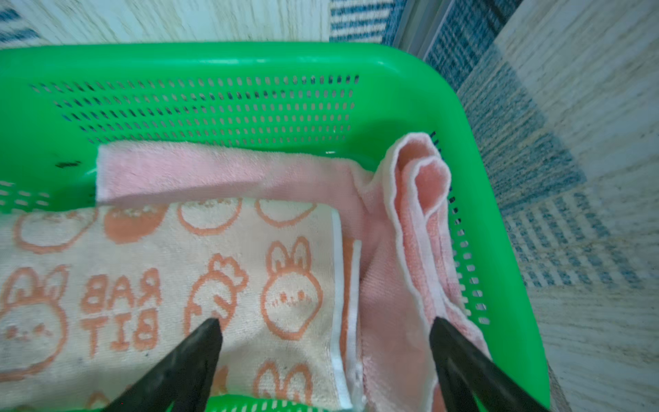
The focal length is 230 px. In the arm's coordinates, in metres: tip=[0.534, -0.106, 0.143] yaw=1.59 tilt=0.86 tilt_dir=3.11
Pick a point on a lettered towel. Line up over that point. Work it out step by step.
Lettered towel: at (113, 278)
Where the gripper would land: (318, 324)
Gap right in the image: about -0.146 m
Gap up in the image: about 0.029 m
Image right, in the arm's axes = (cos(yaw), sin(yaw)) = (cos(1.59), sin(1.59)) = (-0.019, 1.000)
Image up, in the arm's axes = (-sin(yaw), cos(yaw)) = (-1.000, -0.019)
Move = gap right * image right + gap up * image up = -0.146 * (-0.019, 1.000) + 0.029 * (-1.000, -0.019) = (-0.026, -0.147) m
New position = tip + move = (0.534, -0.106) + (-0.026, -0.147) = (0.508, -0.253) m
Length of the move = sqrt((-0.026)^2 + (-0.147)^2) = 0.149 m
Lined up already (within 0.02 m)? 0.149 >= 0.02, so no
